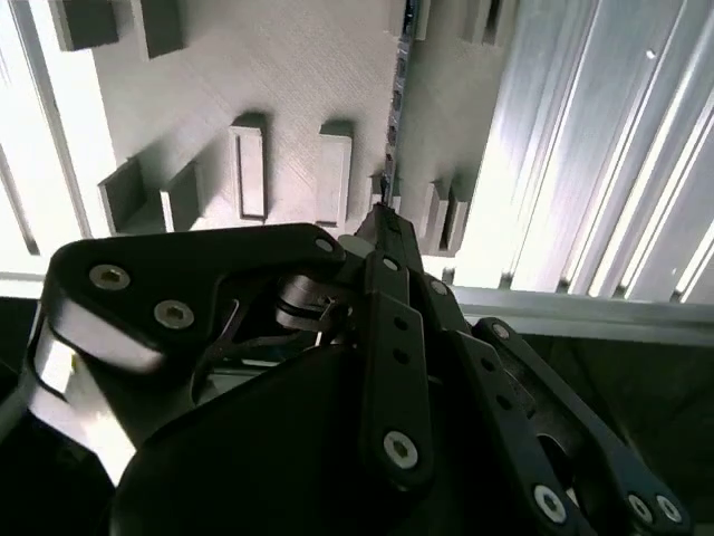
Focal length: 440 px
(1) depth of the spot at x=512, y=258
Give it in cm. Roughly is fine.
Solution: It's about 29 centimetres away.
(2) Quick one: depth of the spot at x=233, y=465, in cm? Roughly is fine.
Solution: Depth: 6 centimetres.
(3) Kindly provide the distance between the spot at x=602, y=429 and the spot at x=669, y=213. Give it in cm. Roughly is fine.
Solution: 22 centimetres or so.
